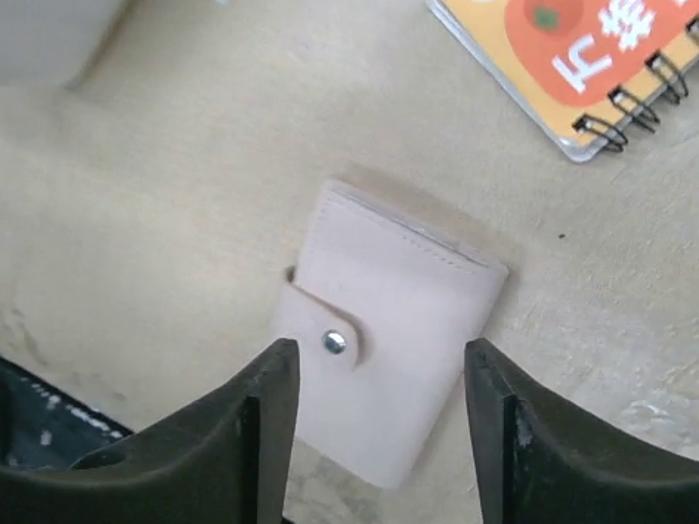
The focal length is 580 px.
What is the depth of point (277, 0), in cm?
21.9
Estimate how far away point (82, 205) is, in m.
0.294
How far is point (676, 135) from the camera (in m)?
0.173
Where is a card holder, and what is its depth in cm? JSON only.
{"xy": [384, 297], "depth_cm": 21.0}
